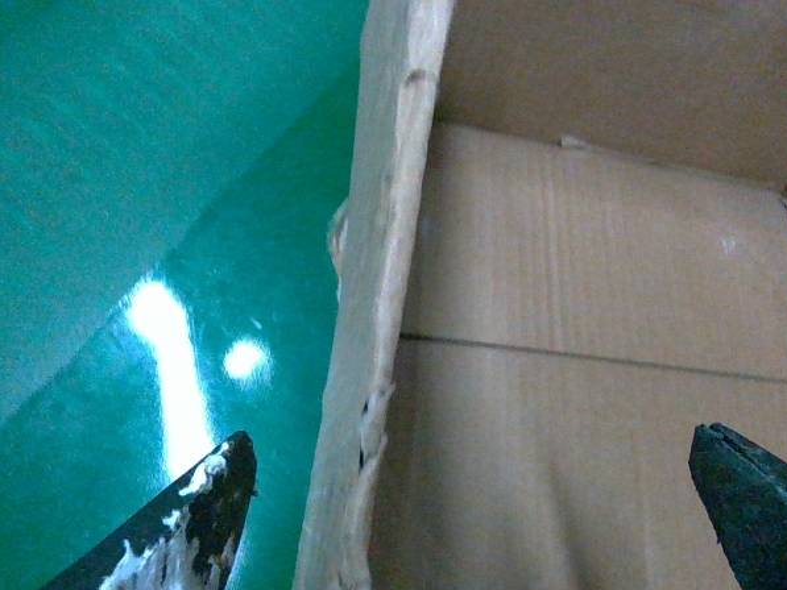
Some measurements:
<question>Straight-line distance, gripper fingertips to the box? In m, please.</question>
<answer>Approx. 0.242 m.</answer>
